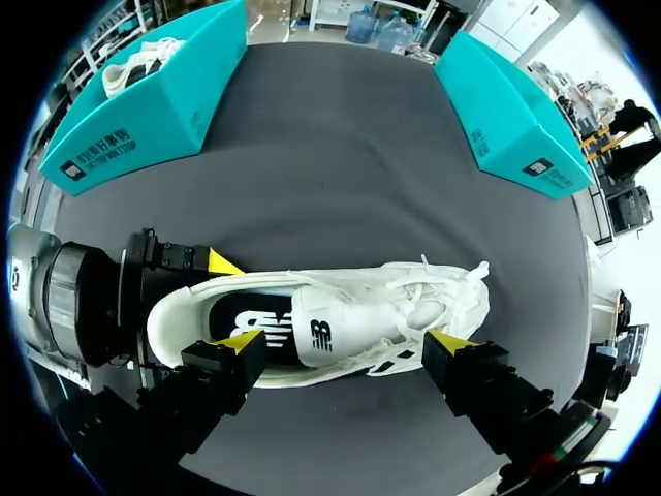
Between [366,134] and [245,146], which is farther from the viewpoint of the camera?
[366,134]

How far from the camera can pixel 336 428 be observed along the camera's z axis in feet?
0.612

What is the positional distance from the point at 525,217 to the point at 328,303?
39.3 centimetres

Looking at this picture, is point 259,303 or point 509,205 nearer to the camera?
point 259,303

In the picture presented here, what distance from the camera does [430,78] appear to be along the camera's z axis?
323 millimetres

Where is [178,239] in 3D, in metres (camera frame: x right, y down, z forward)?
(-0.188, -0.017, 0.188)

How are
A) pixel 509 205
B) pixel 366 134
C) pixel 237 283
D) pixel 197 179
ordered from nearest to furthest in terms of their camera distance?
pixel 237 283 → pixel 197 179 → pixel 366 134 → pixel 509 205

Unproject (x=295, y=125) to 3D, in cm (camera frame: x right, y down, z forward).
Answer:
(-6.6, -16.5, 23.8)

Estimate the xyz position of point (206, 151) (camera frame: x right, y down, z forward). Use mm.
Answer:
(-179, -130, 210)

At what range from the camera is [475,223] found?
0.266 meters

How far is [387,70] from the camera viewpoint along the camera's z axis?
299 millimetres

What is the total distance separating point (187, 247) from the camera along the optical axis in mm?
144

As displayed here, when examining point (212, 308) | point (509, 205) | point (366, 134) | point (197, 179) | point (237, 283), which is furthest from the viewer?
point (509, 205)

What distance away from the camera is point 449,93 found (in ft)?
1.018

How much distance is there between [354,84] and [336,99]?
0.060 m

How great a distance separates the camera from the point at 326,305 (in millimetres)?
147

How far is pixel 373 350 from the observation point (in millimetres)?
148

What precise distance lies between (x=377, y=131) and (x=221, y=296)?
268 mm

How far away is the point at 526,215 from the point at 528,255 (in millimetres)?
80

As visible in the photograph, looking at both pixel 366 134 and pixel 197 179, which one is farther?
pixel 366 134

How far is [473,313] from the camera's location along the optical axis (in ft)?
0.598

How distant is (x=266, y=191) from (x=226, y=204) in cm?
4.7

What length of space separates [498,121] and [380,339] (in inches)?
13.38
